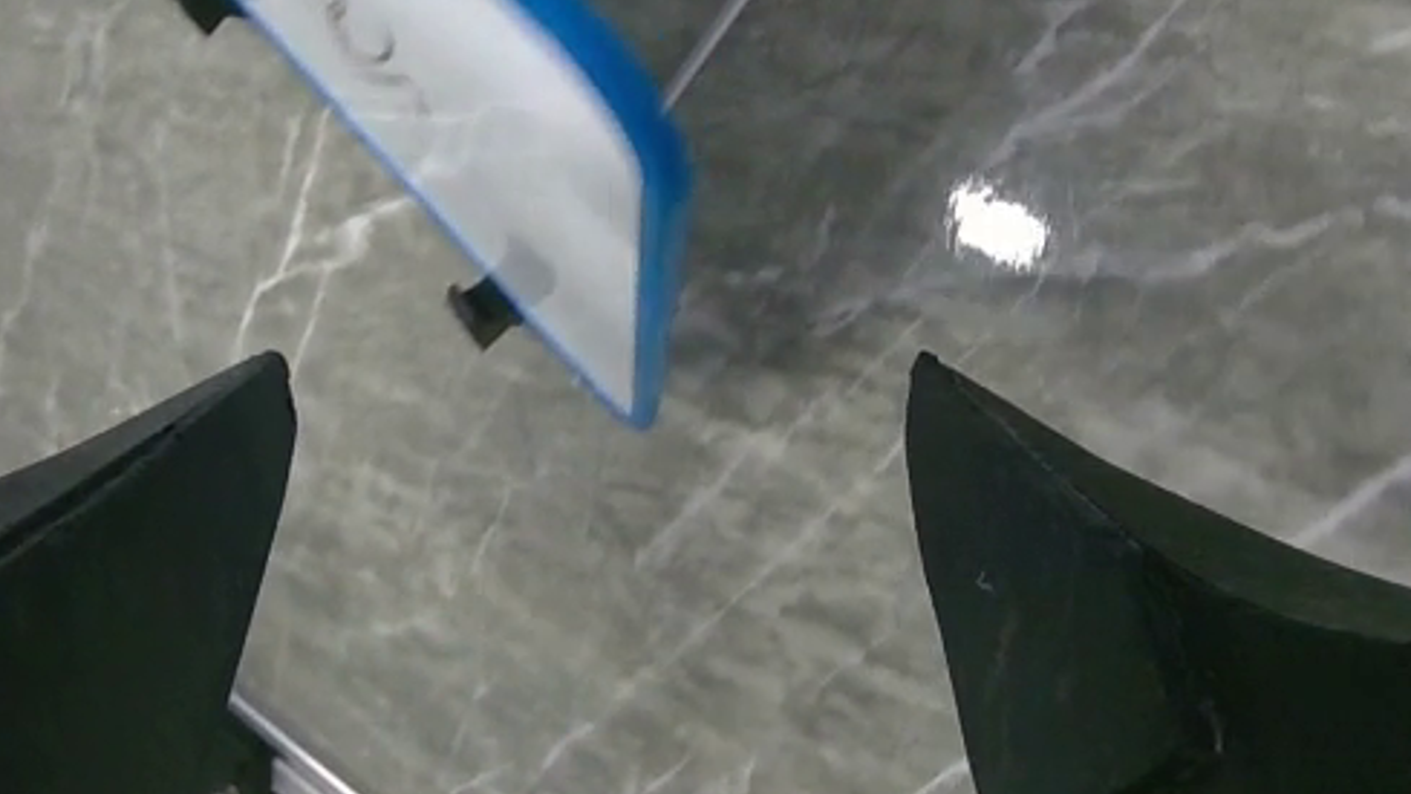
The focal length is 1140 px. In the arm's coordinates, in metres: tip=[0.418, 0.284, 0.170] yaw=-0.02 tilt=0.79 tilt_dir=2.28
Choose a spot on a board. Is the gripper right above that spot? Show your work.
Board: at (595, 154)
Going straight down, the gripper lands at: (984, 154)
Error right in the image: about -0.005 m
Error up in the image: about 0.028 m
Image right, in the arm's axes = (cos(yaw), sin(yaw)) = (cos(-0.02), sin(-0.02)) = (1.000, -0.020)
Image up, in the arm's axes = (-sin(yaw), cos(yaw)) = (0.020, 1.000)
Move = error right * image right + error up * image up = -0.005 * (1.000, -0.020) + 0.028 * (0.020, 1.000) = (-0.004, 0.028) m
New position = tip + move = (0.418, 0.284) + (-0.004, 0.028) = (0.414, 0.312) m
Distance to move = sqrt((-0.004)^2 + 0.028^2) = 0.028 m
Lined up (within 0.02 m)? 0.028 >= 0.02, so no
